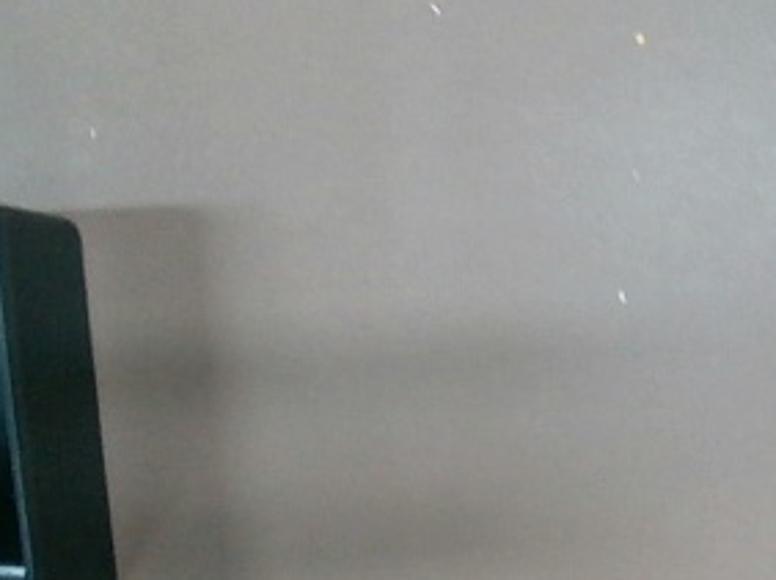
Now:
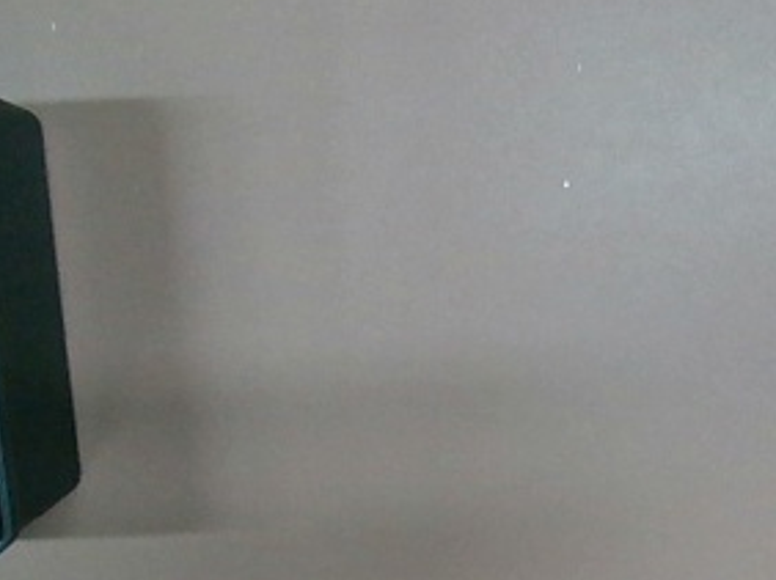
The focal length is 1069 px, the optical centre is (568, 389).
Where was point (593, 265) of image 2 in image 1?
[651, 378]
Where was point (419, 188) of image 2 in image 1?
[469, 298]
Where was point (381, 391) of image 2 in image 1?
[428, 508]
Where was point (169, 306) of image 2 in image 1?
[209, 419]
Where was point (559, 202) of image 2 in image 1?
[616, 312]
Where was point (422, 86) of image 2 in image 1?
[472, 193]
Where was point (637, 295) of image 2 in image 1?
[697, 409]
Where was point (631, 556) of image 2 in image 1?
out of view
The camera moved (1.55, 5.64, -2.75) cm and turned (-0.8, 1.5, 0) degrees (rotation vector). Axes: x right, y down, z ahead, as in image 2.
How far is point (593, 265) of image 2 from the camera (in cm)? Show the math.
In image 1: (651, 378)
Lens distortion: small
With the camera's turn undone = (651, 378) rotated by (0.8, -1.5, 0) degrees = (623, 363)
Shift in y = 363 - 265 = 98 px
Pixels from centre = 363 - 389 = -26 px
Depth = (focal length · move down - pixels from centre · move ahead) / shift = (1069 · 5.64 - (-26) · (-2.75)) / 98 = (6029.16 - 71.5) / 98 = 5957.66 / 98 = 60.8 cm
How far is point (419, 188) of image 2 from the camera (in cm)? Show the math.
In image 1: (469, 298)
Lens distortion: small
With the camera's turn undone = (469, 298) rotated by (0.8, -1.5, 0) degrees = (441, 283)
Shift in y = 283 - 188 = 95 px
Pixels from centre = 283 - 389 = -106 px
Depth = (focal length · move down - pixels from centre · move ahead) / shift = (1069 · 5.64 - (-106) · (-2.75)) / 95 = (6029.16 - 291.5) / 95 = 5737.66 / 95 = 60.4 cm
